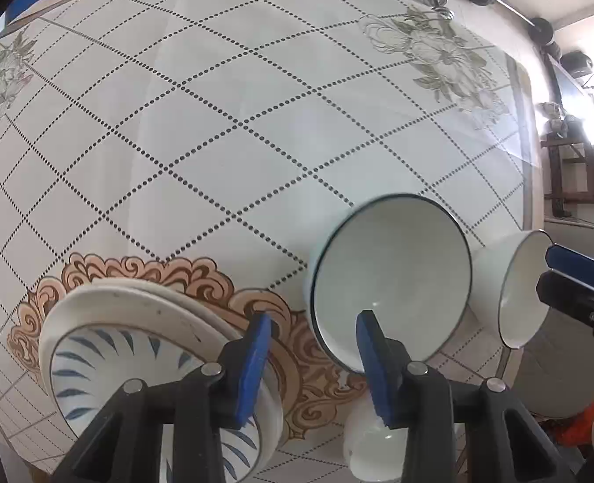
Which is the far one, point (217, 400) or point (129, 276)?
=> Point (129, 276)
Which is the far one, point (266, 240) or point (481, 374)?
=> Point (481, 374)
Which is the far one, point (485, 96) or point (203, 188)?
=> Point (485, 96)
Camera distance of point (267, 385)?
=> 15.8 cm
How far would I have to move to get from point (481, 374) to point (267, 385) in a straight line?
=> 26.7 cm
